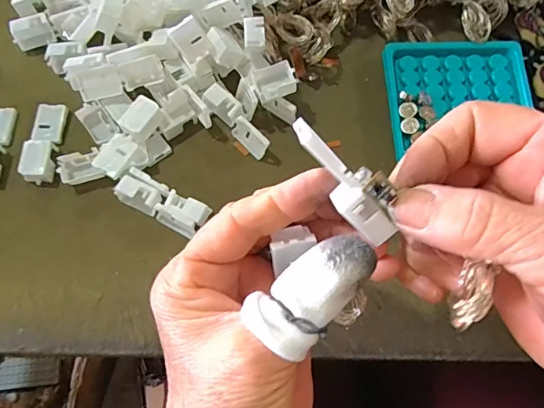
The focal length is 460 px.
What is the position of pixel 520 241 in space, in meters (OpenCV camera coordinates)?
(0.074, 0.011, 0.136)

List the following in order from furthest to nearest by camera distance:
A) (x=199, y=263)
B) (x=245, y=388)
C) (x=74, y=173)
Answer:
(x=74, y=173)
(x=199, y=263)
(x=245, y=388)

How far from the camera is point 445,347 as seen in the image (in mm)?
268

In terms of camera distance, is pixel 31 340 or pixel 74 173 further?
pixel 74 173

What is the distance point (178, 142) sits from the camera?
30.8 centimetres

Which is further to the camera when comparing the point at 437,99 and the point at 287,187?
the point at 437,99

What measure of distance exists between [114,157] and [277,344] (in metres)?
0.182

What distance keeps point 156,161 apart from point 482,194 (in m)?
0.212

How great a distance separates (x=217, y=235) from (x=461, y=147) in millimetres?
98

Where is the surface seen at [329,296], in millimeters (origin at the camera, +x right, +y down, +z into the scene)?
(20, 32, 161)

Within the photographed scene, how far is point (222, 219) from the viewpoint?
0.183 m

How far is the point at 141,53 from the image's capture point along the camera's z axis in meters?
0.296

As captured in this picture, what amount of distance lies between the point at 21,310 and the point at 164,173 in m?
0.119

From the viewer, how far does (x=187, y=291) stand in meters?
0.177

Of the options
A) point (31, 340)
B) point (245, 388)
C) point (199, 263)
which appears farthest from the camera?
point (31, 340)

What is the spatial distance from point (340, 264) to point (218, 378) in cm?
5.9

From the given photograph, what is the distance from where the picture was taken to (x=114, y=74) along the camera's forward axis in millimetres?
294

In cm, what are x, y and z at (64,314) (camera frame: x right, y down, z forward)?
(-12.4, 6.6, 27.2)

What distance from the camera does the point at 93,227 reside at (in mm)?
288

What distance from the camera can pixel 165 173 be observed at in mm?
301

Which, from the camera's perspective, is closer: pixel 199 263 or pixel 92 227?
pixel 199 263

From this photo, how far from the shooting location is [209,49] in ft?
0.958

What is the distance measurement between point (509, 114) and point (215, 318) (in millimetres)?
129
